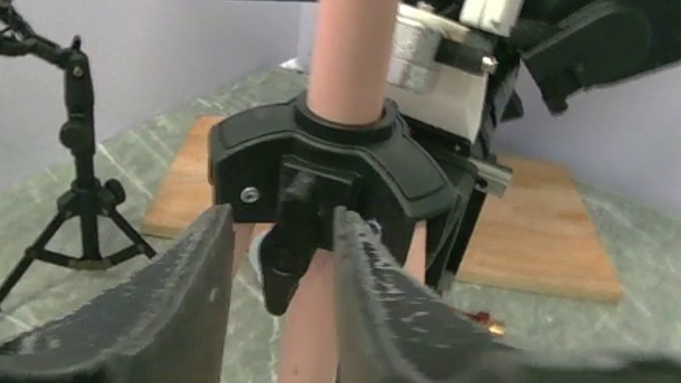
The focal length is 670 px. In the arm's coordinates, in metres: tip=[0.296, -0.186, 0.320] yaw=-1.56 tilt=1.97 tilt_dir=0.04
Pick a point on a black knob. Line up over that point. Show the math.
Black knob: at (283, 247)
Where the gripper would land: below the picture
Error right in the picture ~ 0.001 m
Error up in the picture ~ -0.001 m
Picture right, in the arm's axes = (cos(yaw), sin(yaw)) = (cos(-1.56), sin(-1.56)) = (0.011, -1.000)
Picture up, in the arm's axes = (-sin(yaw), cos(yaw)) = (1.000, 0.011)
Move = error right * picture right + error up * picture up = 0.001 * (0.011, -1.000) + (-0.001) * (1.000, 0.011) = (-0.001, -0.001) m
New position = tip + move = (0.296, -0.186) + (-0.001, -0.001) = (0.295, -0.187) m
Distance to move = sqrt((-0.001)**2 + (-0.001)**2) = 0.001 m
Already lined up (within 0.02 m)? 0.001 < 0.02, so yes
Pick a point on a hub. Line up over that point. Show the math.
Hub: at (337, 154)
Where the gripper would land: below the picture
Error right in the picture ~ 0.012 m
Error up in the picture ~ 0.013 m
Picture right, in the arm's axes = (cos(yaw), sin(yaw)) = (cos(-1.56), sin(-1.56)) = (0.011, -1.000)
Picture up, in the arm's axes = (-sin(yaw), cos(yaw)) = (1.000, 0.011)
Move = error right * picture right + error up * picture up = 0.012 * (0.011, -1.000) + 0.013 * (1.000, 0.011) = (0.013, -0.012) m
New position = tip + move = (0.296, -0.186) + (0.013, -0.012) = (0.309, -0.198) m
Distance to move = sqrt(0.013**2 + (-0.012)**2) = 0.018 m
Already lined up (within 0.02 m)? 0.018 < 0.02, so yes
